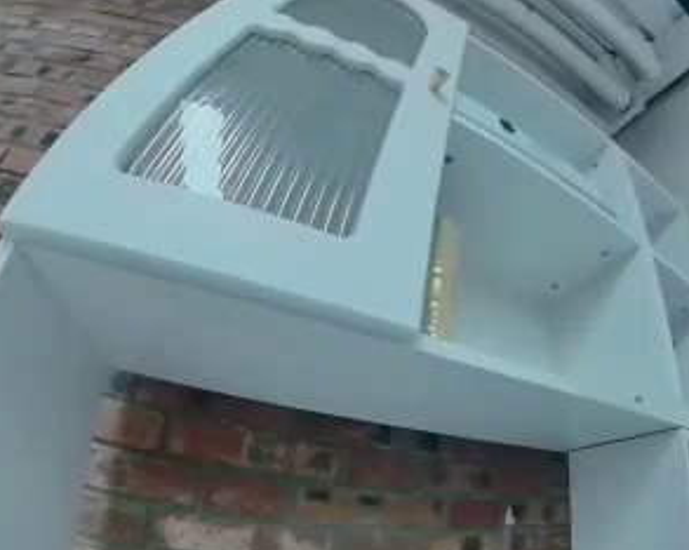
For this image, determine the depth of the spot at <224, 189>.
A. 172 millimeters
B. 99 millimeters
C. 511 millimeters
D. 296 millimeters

D

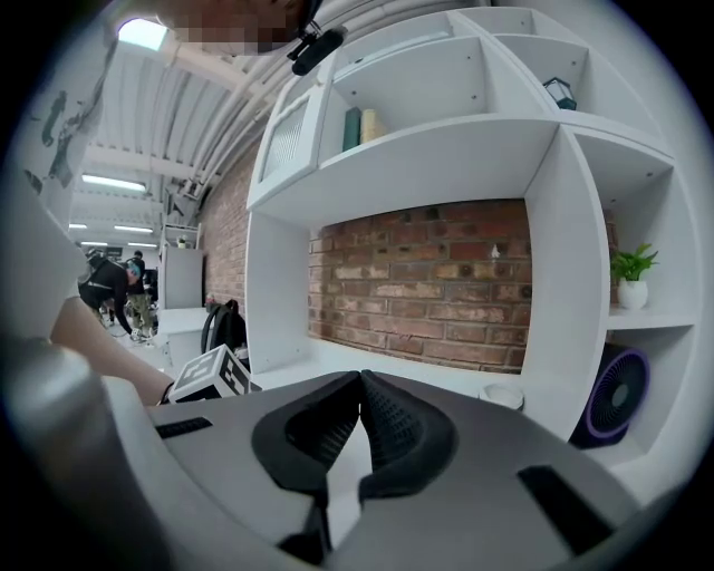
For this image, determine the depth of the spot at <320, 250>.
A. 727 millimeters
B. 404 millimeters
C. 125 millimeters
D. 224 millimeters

A

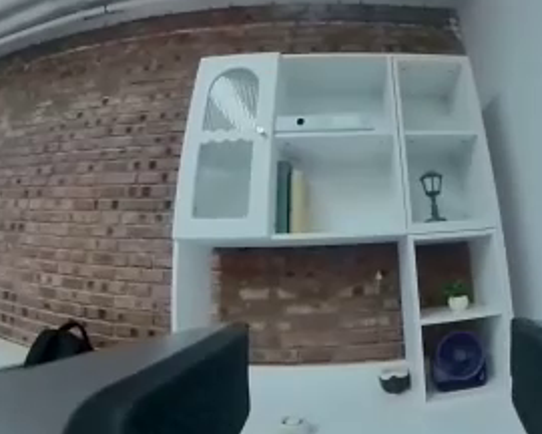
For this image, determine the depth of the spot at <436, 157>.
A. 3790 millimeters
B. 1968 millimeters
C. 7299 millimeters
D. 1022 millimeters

D

